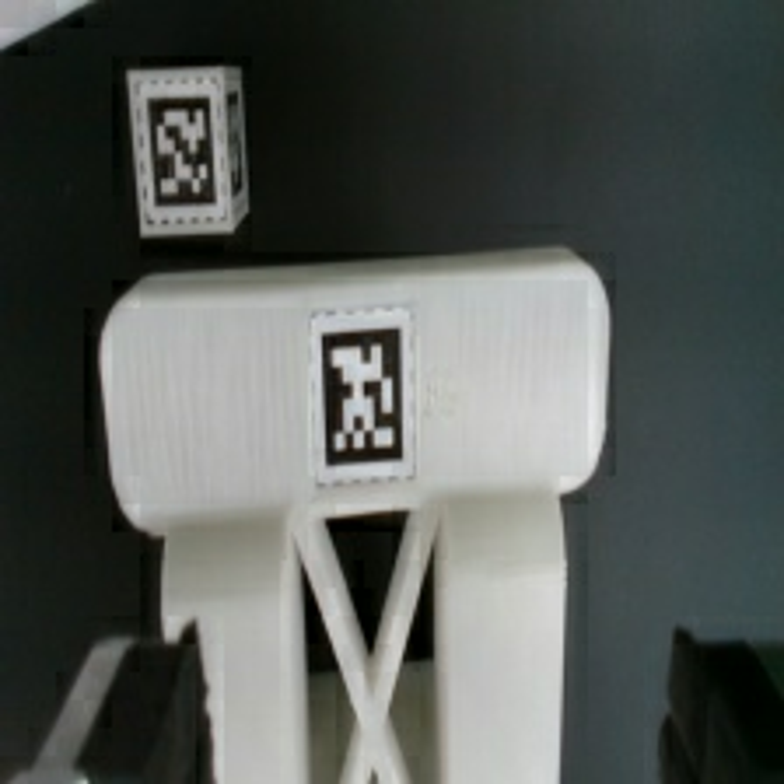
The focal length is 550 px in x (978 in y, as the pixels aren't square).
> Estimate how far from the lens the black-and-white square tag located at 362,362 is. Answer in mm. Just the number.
138
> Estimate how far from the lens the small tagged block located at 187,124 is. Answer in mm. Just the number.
182
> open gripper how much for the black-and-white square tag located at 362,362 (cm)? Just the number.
2.5
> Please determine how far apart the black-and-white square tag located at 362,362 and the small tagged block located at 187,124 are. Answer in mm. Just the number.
87
